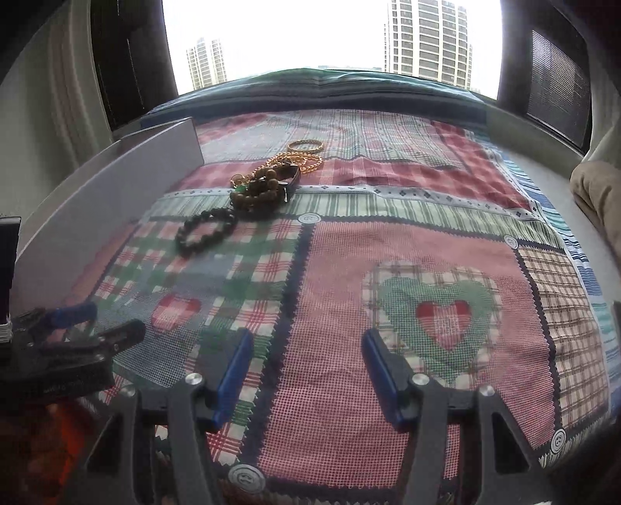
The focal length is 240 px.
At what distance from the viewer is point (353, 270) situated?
0.632 feet

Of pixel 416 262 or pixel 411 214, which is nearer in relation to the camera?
pixel 416 262

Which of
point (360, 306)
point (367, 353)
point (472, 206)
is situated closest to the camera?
point (367, 353)

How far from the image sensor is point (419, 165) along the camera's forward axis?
12.33 inches

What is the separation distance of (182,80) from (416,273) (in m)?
1.044

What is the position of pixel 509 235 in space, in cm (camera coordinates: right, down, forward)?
(24.9, -3.9, 21.2)

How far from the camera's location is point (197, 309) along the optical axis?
6.95 inches

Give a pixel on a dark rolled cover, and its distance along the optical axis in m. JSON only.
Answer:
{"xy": [330, 89], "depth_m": 0.509}

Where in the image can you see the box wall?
(97, 194)

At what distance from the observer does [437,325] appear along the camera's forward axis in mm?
150

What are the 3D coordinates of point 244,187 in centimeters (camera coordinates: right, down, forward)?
(-7.5, -9.6, 26.8)

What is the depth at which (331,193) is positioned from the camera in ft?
0.892

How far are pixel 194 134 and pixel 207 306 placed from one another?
32.9cm

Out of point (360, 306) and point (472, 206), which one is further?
point (472, 206)

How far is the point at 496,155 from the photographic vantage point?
0.353m

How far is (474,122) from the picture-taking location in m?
0.462

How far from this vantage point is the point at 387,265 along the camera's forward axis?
193mm

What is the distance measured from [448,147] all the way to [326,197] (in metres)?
0.341

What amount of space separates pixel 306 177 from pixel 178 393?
0.296 metres
